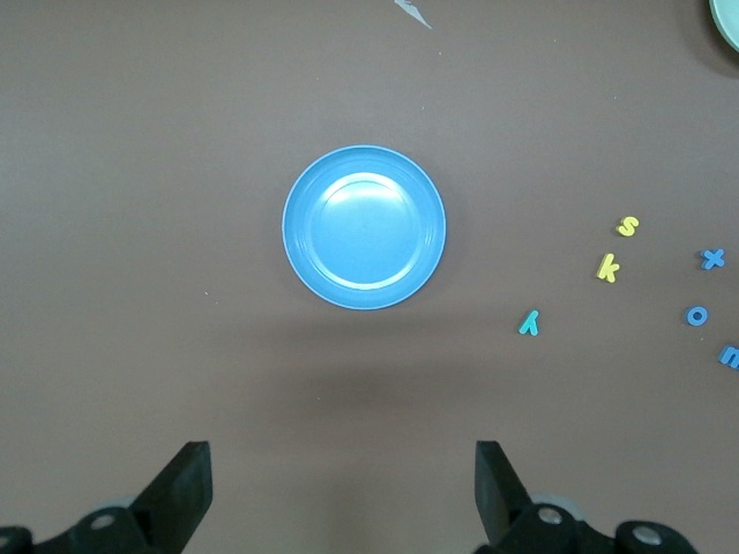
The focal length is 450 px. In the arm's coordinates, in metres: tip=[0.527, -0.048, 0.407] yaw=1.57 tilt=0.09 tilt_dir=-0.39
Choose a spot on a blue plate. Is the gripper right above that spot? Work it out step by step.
Blue plate: pixel (363, 218)
Where the gripper would land: (376, 275)
Gap right in the image ~ -0.015 m
Gap up in the image ~ 0.071 m
Image right, in the arm's axes = (cos(yaw), sin(yaw)) = (cos(1.57), sin(1.57)) = (0.001, 1.000)
Image up, in the arm's axes = (-sin(yaw), cos(yaw)) = (-1.000, 0.001)
Move = gap right * image right + gap up * image up = -0.015 * (0.001, 1.000) + 0.071 * (-1.000, 0.001) = (-0.071, -0.015) m
Target = tip + move = (0.527, -0.048) + (-0.071, -0.015) = (0.456, -0.063) m
Distance to move = sqrt((-0.071)**2 + (-0.015)**2) = 0.073 m
Lined up (within 0.02 m)? 0.073 >= 0.02, so no
